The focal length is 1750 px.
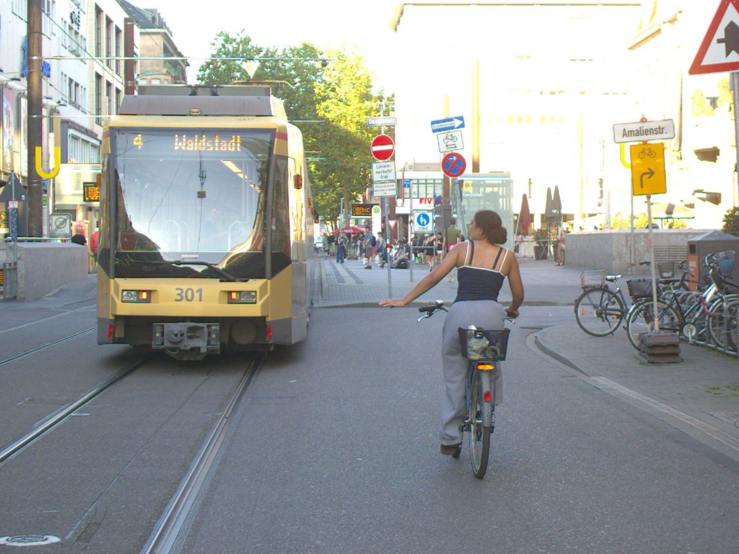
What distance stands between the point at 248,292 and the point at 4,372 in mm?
3151

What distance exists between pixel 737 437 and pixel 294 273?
748cm

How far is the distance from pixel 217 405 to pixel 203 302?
131 inches

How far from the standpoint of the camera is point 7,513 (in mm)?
9922

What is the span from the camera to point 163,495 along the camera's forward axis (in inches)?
417

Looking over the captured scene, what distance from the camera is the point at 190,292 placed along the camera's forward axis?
64.0ft

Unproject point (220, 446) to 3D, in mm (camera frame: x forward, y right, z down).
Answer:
(13197, -1124, 1271)

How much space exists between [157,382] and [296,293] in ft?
7.67

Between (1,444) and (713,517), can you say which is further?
(1,444)

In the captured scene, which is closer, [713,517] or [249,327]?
[713,517]

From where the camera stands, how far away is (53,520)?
9.60m

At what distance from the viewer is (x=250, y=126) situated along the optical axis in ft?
66.2

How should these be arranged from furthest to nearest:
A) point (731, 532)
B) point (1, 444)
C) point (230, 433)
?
point (230, 433) → point (1, 444) → point (731, 532)

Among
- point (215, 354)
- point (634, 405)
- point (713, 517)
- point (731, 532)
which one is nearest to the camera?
point (731, 532)

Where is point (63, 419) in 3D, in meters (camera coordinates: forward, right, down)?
(15.06, -2.63, 1.21)

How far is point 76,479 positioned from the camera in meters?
11.2

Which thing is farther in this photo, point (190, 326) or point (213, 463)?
point (190, 326)

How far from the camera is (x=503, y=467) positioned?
34.7 ft

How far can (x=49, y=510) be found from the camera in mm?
9978

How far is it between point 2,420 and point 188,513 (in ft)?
17.5

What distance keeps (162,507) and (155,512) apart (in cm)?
18

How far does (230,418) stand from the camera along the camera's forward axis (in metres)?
15.4

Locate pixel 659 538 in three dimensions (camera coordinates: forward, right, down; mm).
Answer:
(9109, 1508, 1353)
